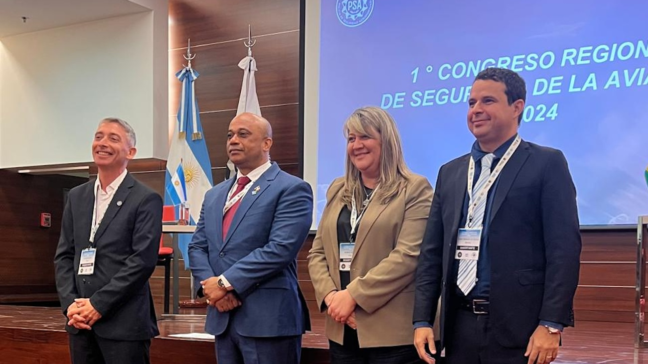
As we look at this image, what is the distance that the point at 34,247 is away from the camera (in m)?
8.32

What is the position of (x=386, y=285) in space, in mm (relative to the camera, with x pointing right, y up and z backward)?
(201, -334, -2311)

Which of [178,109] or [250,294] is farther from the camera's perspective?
[178,109]

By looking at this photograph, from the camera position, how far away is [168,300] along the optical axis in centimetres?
520

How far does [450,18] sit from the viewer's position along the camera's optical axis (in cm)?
565

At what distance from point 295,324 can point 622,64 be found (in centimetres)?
343

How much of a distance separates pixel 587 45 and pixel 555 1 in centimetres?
43

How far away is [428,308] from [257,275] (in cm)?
66

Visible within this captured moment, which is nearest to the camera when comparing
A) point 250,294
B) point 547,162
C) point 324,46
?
point 547,162

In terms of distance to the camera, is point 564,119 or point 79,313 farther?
point 564,119

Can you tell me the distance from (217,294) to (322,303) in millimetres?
372

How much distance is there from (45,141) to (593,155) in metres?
5.42

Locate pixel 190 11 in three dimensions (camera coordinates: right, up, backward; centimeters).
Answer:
(-135, 173, -724)

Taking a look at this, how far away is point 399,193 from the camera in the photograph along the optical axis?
242cm

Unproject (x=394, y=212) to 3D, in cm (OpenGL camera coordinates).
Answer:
(24, -10, -239)

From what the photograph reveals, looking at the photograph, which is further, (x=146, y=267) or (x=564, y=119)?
(x=564, y=119)

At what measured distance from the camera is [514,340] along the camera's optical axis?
6.28 feet

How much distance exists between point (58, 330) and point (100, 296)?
1.56 meters

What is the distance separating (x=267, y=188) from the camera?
106 inches

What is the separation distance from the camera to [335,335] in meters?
2.40

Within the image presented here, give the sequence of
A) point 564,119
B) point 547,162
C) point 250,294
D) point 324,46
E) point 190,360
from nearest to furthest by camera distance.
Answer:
point 547,162 → point 250,294 → point 190,360 → point 564,119 → point 324,46

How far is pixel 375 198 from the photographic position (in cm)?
244

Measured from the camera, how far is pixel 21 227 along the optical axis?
8188 millimetres
